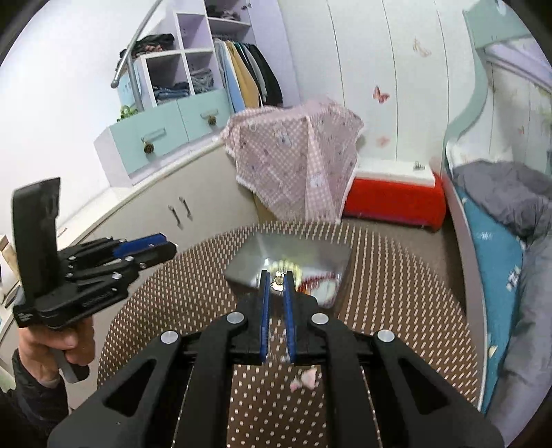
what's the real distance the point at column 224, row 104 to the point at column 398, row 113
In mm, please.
1164 millimeters
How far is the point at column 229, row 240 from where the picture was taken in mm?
425 millimeters
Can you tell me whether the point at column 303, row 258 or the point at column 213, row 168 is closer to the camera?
the point at column 303, row 258
